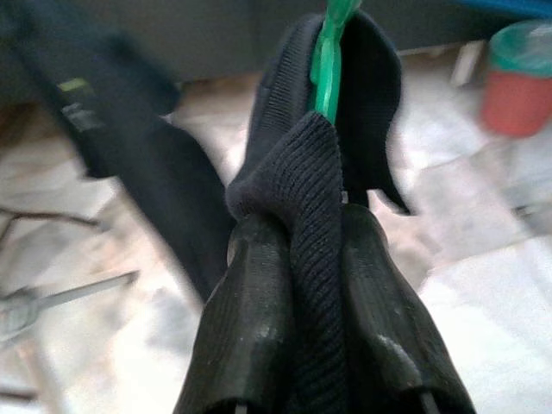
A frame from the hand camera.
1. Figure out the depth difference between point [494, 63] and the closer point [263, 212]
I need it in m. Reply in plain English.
The distance from the camera to point [494, 63] exceeds that to point [263, 212] by 0.94 m.
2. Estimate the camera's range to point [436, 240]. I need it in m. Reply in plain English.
Point [436, 240] has a depth from the camera of 0.91 m.
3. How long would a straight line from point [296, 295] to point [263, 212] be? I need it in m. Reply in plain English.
A straight line from point [296, 295] to point [263, 212] would be 0.02 m long.
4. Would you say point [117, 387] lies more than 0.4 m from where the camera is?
yes
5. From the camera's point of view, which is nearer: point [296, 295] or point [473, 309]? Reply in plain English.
For point [296, 295] versus point [473, 309], closer to the camera is point [296, 295].
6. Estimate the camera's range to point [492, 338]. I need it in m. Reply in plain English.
From the look of it, point [492, 338] is 0.74 m from the camera.
